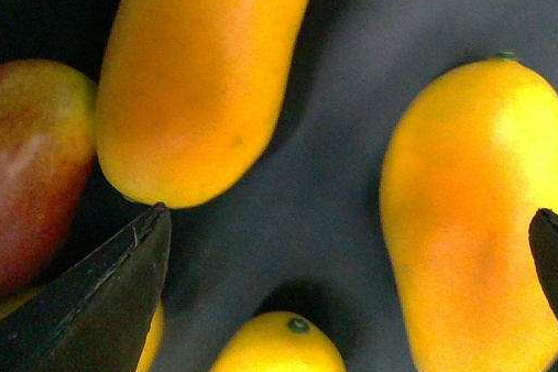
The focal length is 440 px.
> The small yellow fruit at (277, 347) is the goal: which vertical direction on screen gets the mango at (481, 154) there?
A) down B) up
A)
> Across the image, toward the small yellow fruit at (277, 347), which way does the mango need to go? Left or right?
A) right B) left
B)
